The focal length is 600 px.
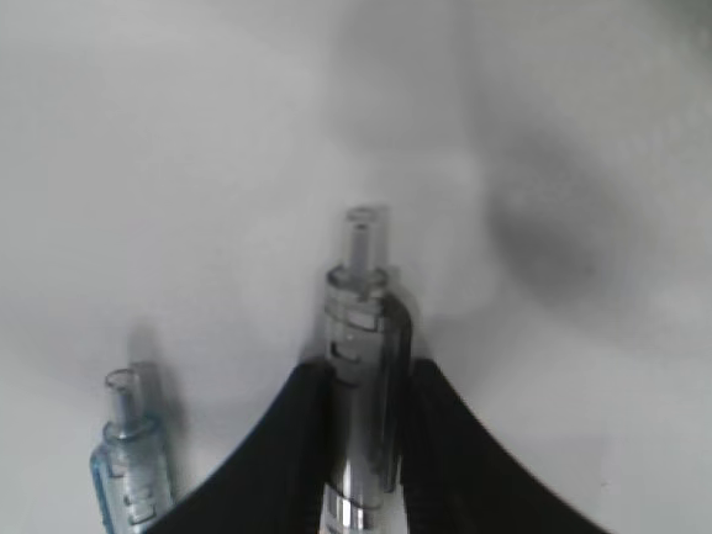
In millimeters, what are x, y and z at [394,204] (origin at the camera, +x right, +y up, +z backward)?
(7, 11, -104)

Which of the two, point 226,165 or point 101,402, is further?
point 101,402

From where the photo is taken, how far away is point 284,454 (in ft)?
0.280

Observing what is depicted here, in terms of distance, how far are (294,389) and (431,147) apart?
47 mm

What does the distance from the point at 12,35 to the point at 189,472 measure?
89mm

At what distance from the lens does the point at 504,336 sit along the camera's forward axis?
11.3 centimetres

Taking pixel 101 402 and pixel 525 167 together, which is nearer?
pixel 525 167

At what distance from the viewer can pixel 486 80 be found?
95 mm

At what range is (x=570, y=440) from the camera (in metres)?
0.121

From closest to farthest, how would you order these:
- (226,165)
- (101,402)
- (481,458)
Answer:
(481,458)
(226,165)
(101,402)

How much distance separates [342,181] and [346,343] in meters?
0.029

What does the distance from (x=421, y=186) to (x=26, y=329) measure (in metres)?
0.081

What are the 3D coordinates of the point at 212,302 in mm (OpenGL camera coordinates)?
(-27, -7, -114)

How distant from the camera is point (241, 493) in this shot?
76 mm

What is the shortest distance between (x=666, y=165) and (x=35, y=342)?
0.119 metres

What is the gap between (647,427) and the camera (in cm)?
11.9

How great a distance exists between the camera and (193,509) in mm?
73

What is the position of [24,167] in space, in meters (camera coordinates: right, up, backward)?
(-0.057, 0.017, -0.106)

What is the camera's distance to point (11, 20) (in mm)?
97

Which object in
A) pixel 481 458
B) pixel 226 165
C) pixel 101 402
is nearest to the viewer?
pixel 481 458

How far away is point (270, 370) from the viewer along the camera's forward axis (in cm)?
11.9

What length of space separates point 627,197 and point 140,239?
0.085 meters

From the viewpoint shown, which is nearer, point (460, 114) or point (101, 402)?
point (460, 114)
